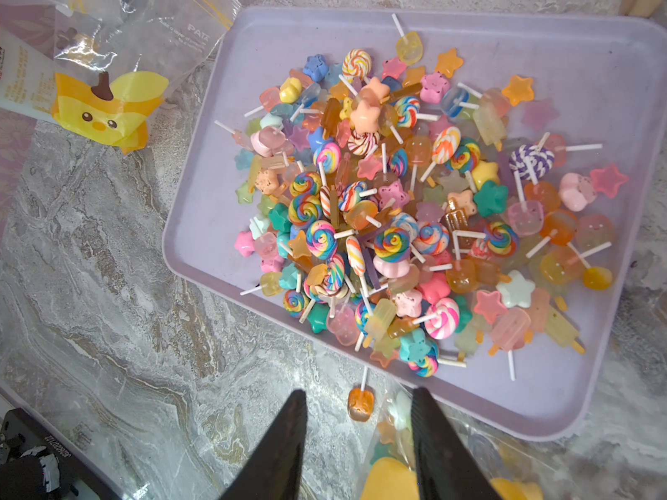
<question>Tell me how far the end effector's fingertips are from the candies at pixel x=388, y=216. (Unit: meters)</question>
<answer>0.112</answer>
<question>Please say distance from gripper finger tip until the lilac tray at pixel x=604, y=65. (Unit: meters)</question>
<answer>0.264</answer>
